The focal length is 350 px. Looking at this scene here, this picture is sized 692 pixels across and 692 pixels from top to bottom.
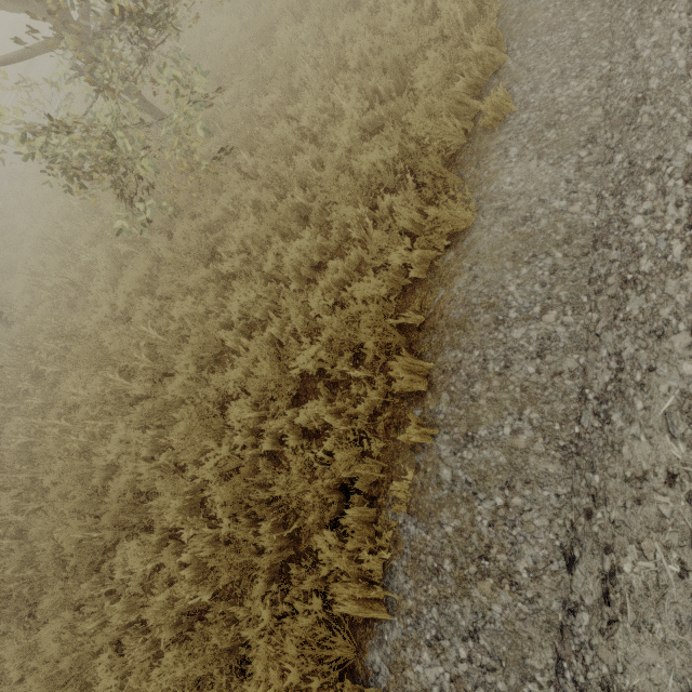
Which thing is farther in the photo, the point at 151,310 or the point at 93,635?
the point at 151,310

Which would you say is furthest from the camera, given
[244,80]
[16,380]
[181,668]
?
[16,380]

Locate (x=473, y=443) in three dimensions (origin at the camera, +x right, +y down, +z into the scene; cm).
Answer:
(99, 76, 270)

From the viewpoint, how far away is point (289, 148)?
569 centimetres

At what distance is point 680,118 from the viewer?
259 centimetres

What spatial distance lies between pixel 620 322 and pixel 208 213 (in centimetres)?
631

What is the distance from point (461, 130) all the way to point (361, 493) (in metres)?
4.16

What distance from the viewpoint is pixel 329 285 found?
175 inches

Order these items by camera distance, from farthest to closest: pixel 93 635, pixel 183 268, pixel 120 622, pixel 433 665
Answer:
pixel 183 268 → pixel 93 635 → pixel 120 622 → pixel 433 665

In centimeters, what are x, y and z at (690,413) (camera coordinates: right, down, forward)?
(203, 40, 204)

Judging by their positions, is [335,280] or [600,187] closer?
[600,187]

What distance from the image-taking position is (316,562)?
3545 mm

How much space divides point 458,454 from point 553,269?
1.68 meters

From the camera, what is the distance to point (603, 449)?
2234 mm

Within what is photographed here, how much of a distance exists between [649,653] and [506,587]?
2.34ft

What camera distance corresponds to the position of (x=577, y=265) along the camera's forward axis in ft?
9.00

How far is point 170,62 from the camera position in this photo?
9.70 meters

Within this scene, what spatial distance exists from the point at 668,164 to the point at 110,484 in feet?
23.4

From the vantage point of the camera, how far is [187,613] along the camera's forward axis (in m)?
3.92

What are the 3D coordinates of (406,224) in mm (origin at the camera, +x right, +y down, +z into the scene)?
(689, -1397, 3975)

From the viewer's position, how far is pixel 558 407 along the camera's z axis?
8.18ft

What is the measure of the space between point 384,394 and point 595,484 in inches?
77.3

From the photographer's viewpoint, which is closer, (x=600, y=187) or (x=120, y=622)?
(x=600, y=187)
